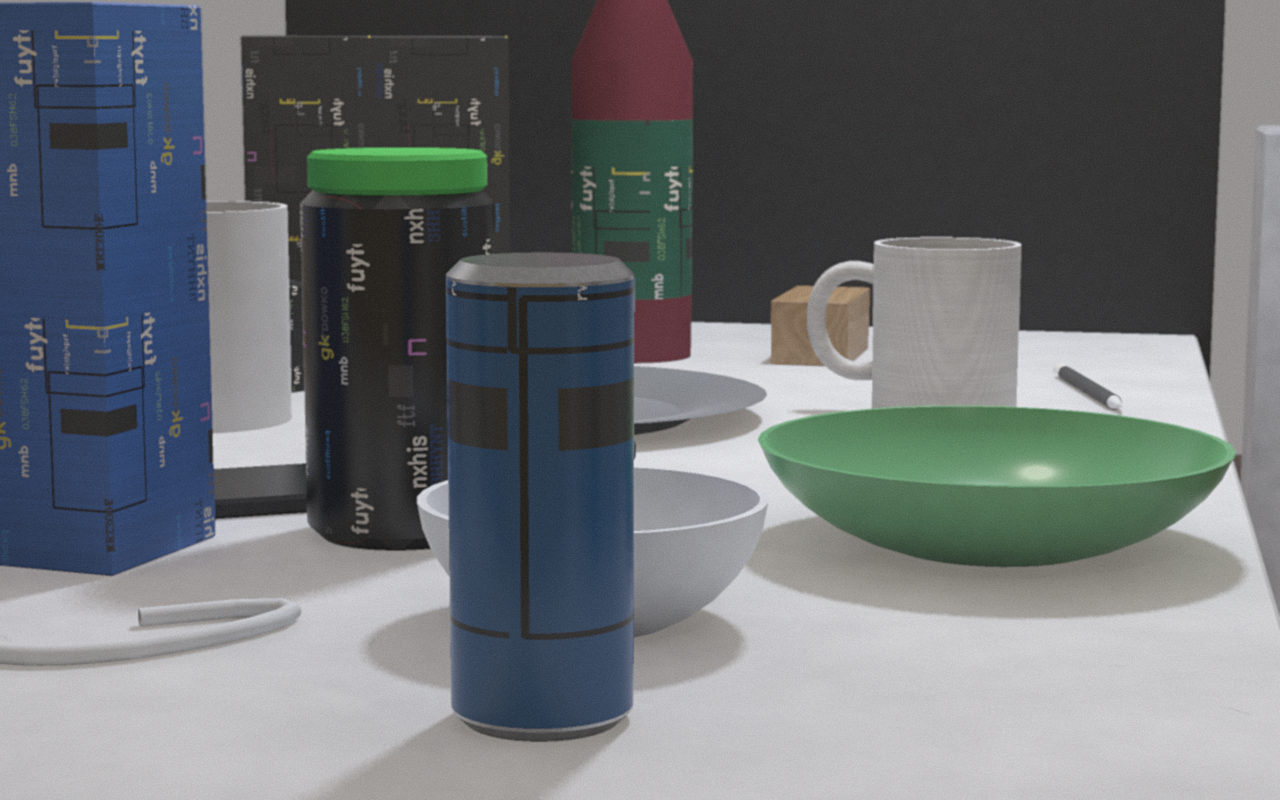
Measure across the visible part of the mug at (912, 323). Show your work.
Real size ≈ 11.4 cm
Endpoints: (807, 323), (1018, 323)
Size in pixels = 1018 - 807 = 211 px
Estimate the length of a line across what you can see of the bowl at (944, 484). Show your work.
Real size ≈ 16.0 cm
Endpoints: (780, 480), (1211, 492)
Size in pixels = sqrt((1211 - 780)^2 + (492 - 480)^2) = 431 px
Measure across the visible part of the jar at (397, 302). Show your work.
Real size ≈ 15.4 cm
Endpoints: (397, 148), (397, 550)
Size in pixels = 550 - 148 = 402 px
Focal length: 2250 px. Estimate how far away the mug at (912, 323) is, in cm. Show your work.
Distance = focal length * real size / size in pixels = 2250 * 11.4 / 211 = 121.6 cm
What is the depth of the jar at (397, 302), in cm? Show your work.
Distance = focal length * real size / size in pixels = 2250 * 15.4 / 402 = 86.2 cm
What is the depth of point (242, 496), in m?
0.938
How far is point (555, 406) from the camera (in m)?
0.615
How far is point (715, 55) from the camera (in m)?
1.578
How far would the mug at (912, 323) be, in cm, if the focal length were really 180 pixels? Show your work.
Distance = focal length * real size / size in pixels = 180 * 11.4 / 211 = 9.7 cm
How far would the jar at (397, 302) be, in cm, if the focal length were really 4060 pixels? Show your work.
Distance = focal length * real size / size in pixels = 4060 * 15.4 / 402 = 155.5 cm
